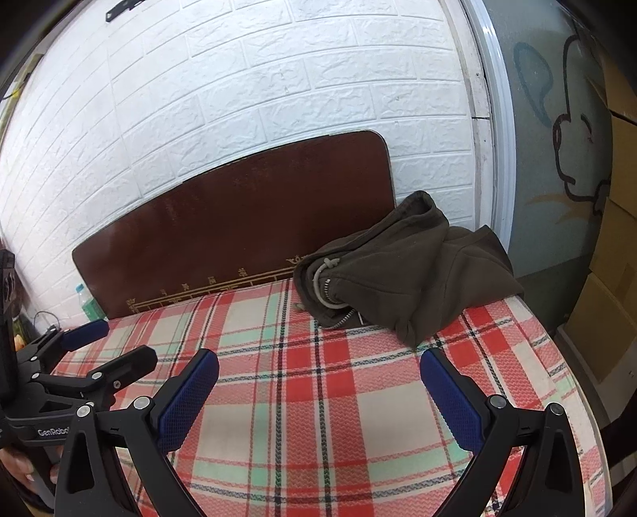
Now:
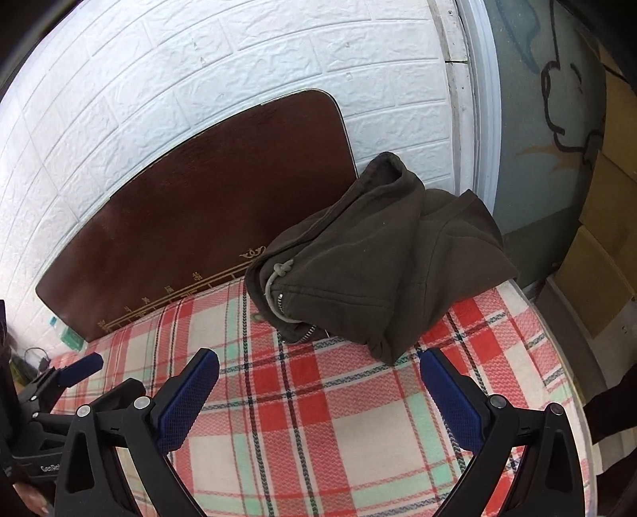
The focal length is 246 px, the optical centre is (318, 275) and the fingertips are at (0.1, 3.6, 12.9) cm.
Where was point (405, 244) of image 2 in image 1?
[430, 257]
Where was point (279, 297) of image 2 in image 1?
[326, 281]
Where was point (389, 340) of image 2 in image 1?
[414, 326]
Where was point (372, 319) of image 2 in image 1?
[402, 304]
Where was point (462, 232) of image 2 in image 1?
[477, 254]
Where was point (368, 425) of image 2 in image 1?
[390, 401]
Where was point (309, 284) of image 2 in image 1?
[353, 274]
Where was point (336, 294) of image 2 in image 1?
[374, 284]
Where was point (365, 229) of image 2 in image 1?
[399, 245]
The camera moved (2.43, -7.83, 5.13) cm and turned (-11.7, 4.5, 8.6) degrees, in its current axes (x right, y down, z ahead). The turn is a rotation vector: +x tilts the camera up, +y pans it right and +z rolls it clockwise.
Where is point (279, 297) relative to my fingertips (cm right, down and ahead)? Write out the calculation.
Same point in image 1: (326, 281)
Lens distortion: small
With the camera's turn undone = (326, 281) rotated by (11.7, -4.5, -8.6) degrees = (304, 231)
Disparity in y = 231 - 297 = -66 px
Pixels from centre = 231 - 275 = -44 px
Depth = (focal length * move down - pixels from centre * move ahead) / disparity = (246 * (-7.83) - (-44) * 5.13) / (-66) = (-1926.18 - (-225.72)) / (-66) = -1700.46 / (-66) = 25.8 cm
Right of the camera = (x - centre x) * depth / focal length = (279 - 318) * 25.8 / 246 = -4.1 cm
Down from the camera = (y - centre y) * depth / focal length = (297 - 275) * 25.8 / 246 = 2.3 cm
Offset = (right, down, depth) - fingertips = (-4.1, 2.3, 25.8) - (0.1, 3.6, 12.9) = (-4.2, -1.3, 12.9) cm
Between the fingers? no
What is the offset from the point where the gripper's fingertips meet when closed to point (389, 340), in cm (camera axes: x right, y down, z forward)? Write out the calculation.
Same point in image 1: (414, 326)
Lens distortion: small
With the camera's turn undone = (414, 326) rotated by (11.7, -4.5, -8.6) degrees = (394, 262)
Disparity in y = 262 - 340 = -78 px
Pixels from centre = 262 - 275 = -13 px
Depth = (focal length * move down - pixels from centre * move ahead) / disparity = (246 * (-7.83) - (-13) * 5.13) / (-78) = (-1926.18 - (-66.69)) / (-78) = -1859.49 / (-78) = 23.8 cm
Right of the camera: about 7.2 cm
Down from the camera: about 6.7 cm
Offset = (right, down, depth) - fingertips = (7.2, 6.7, 23.8) - (0.1, 3.6, 12.9) = (7.1, 3.1, 10.9) cm
Between the fingers? no
